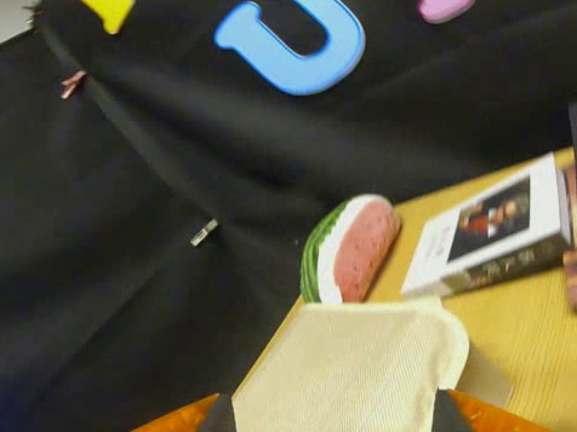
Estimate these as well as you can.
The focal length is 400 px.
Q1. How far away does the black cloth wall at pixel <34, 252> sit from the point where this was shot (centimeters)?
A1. 97.0 cm

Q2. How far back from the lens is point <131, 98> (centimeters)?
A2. 118.7 cm

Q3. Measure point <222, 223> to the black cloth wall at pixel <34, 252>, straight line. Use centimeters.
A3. 61.9 cm

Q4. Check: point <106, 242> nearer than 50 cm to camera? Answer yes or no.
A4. no

